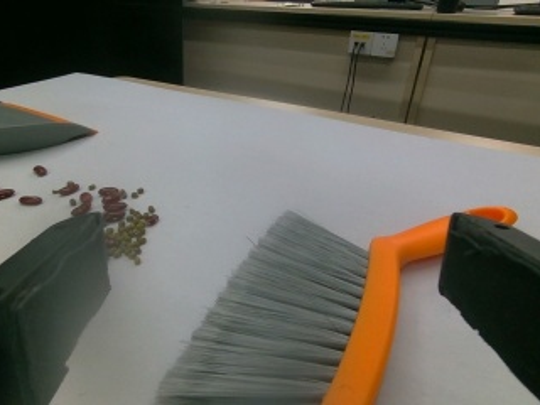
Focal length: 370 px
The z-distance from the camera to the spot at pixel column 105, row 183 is twenty-nine centimetres.
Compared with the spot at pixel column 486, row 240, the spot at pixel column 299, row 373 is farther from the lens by eight centimetres.
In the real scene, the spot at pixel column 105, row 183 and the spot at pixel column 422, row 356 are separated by twenty-five centimetres, point to point.
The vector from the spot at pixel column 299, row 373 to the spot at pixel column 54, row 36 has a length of one hundred thirty-four centimetres.
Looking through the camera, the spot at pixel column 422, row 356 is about seventeen centimetres away.
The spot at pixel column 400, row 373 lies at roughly sixteen centimetres from the camera.
